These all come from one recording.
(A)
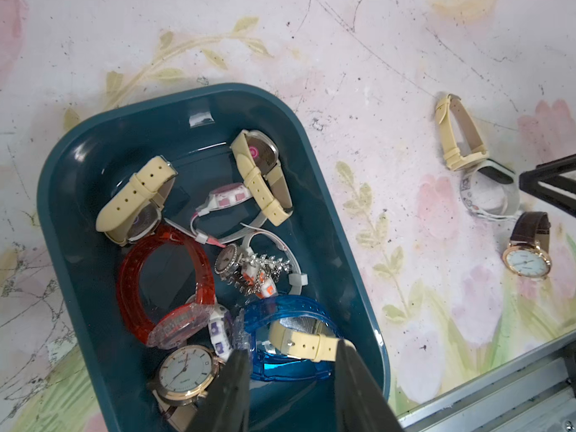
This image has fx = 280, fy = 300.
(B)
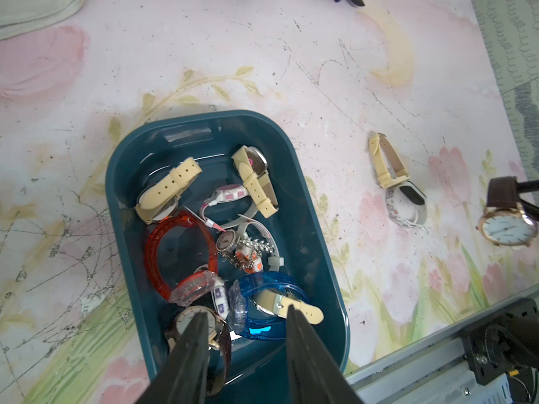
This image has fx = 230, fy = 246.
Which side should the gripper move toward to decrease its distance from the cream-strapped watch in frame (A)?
right
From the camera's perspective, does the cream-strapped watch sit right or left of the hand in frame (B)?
left
